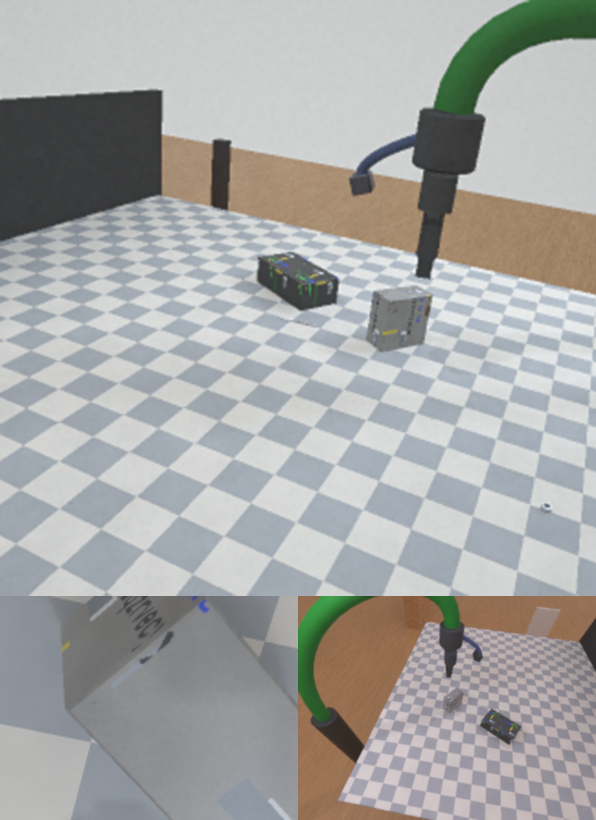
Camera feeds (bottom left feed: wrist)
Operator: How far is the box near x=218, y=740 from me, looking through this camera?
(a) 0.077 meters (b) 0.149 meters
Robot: (b)
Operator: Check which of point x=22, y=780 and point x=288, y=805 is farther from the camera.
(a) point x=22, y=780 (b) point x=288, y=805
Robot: (a)
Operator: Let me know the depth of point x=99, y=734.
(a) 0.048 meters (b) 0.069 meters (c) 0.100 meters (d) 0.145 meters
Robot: (d)
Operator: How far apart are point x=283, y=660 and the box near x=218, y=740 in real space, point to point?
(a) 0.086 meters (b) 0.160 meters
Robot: (a)
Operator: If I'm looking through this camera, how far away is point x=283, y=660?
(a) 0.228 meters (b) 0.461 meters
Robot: (a)
